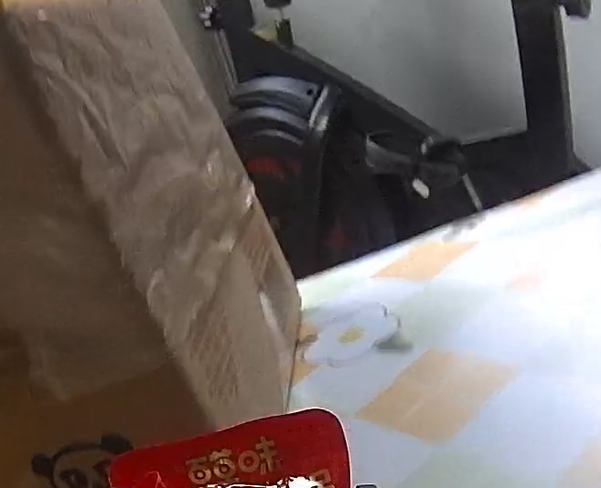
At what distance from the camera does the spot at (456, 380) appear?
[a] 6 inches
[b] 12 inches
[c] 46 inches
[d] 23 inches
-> b
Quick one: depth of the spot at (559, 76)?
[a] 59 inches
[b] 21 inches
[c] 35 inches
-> c
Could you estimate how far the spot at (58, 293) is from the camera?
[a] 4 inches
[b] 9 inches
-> b
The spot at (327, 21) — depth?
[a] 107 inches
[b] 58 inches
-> b
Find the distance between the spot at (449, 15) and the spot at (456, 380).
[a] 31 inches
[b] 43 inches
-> b
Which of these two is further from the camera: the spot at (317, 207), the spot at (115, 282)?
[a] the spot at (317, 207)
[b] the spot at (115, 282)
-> a
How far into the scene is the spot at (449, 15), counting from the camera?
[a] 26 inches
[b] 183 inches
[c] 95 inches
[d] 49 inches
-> d
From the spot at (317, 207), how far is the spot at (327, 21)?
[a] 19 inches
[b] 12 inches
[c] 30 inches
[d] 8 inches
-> a
